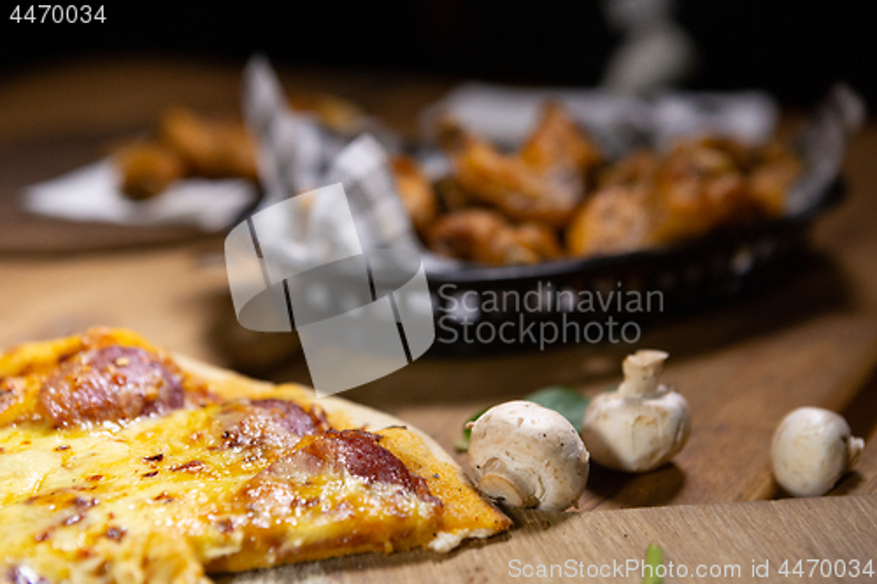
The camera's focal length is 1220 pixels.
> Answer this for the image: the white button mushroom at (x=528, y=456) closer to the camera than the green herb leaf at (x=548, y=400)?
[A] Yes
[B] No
A
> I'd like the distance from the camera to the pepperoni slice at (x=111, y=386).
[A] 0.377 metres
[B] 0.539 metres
A
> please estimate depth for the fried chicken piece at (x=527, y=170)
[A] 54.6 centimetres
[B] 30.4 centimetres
A
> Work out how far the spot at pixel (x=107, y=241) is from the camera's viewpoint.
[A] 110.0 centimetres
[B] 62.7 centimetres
B
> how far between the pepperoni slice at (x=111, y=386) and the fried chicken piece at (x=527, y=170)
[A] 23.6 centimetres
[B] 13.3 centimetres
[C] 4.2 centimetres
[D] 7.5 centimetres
A
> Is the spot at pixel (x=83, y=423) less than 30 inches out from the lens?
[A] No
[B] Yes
B
